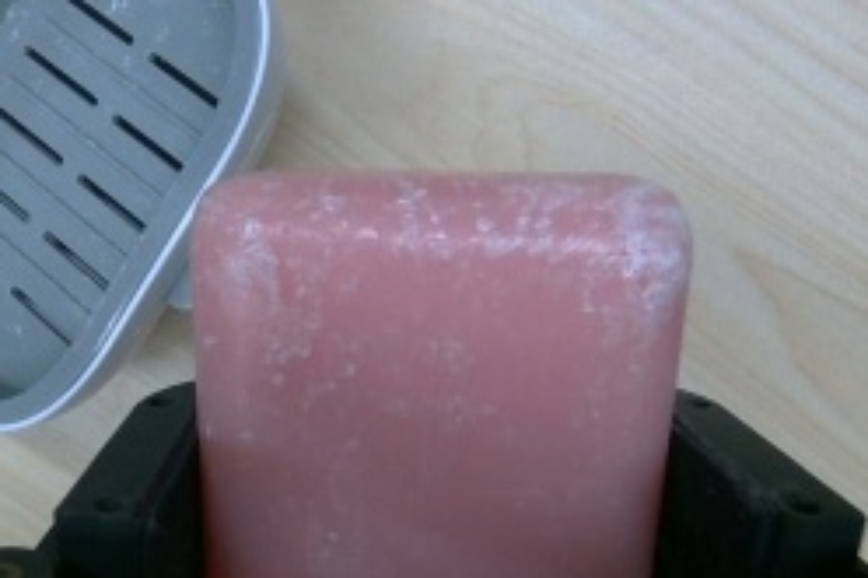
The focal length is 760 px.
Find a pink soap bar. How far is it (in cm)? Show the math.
Position in the image: (435, 317)
Edge pixels: (208, 490), (659, 490)
Apparent span = 659 - 208 = 451 px
Physical span ≈ 4.4 cm
Depth = focal length * physical span / apparent span = 760 * 4.4 / 451 = 7.4 cm
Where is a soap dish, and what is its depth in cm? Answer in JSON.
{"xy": [29, 103], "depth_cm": 18.5}
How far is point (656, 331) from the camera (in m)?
0.068
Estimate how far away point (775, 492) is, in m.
0.070
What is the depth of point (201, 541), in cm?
8.2
